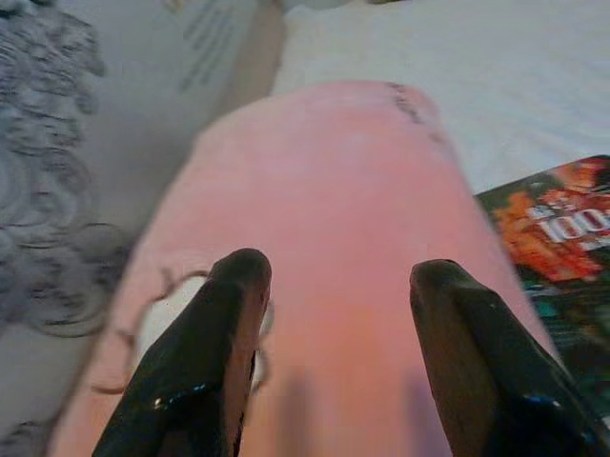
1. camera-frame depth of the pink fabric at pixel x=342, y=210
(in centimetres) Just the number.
22.1
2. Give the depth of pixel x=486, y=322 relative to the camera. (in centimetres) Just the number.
6.9
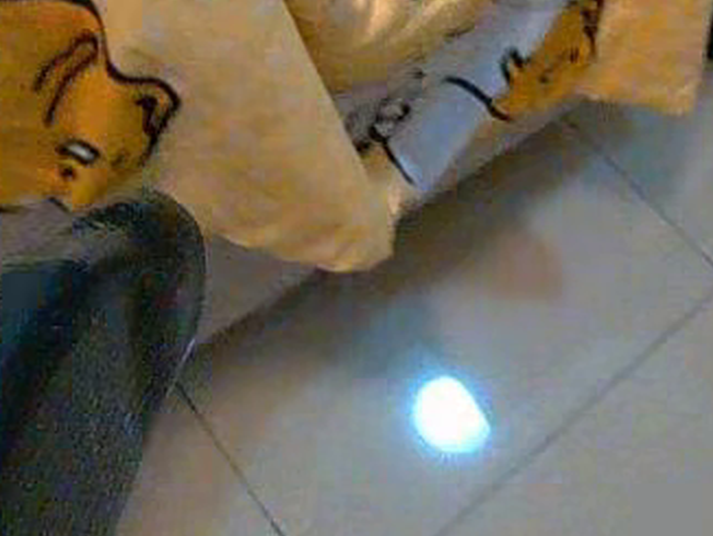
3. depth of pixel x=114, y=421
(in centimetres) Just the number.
8.4
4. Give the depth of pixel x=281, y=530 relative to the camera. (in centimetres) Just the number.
77.1
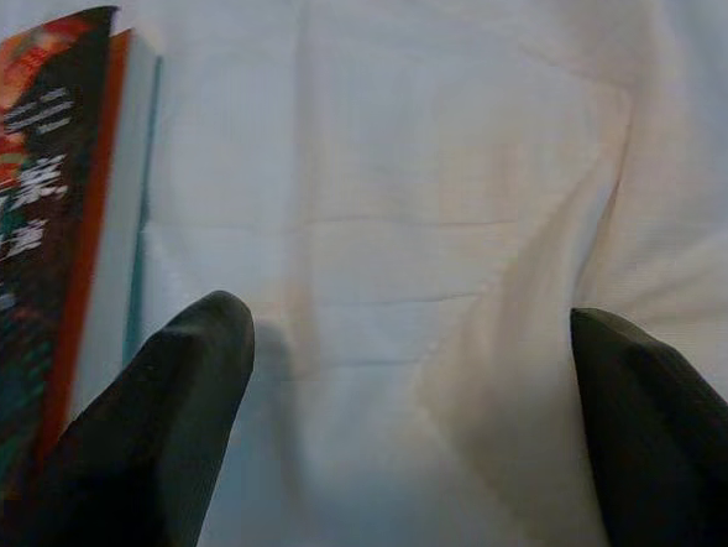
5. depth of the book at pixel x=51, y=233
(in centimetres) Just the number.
12.7
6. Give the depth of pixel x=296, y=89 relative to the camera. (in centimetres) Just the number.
14.6
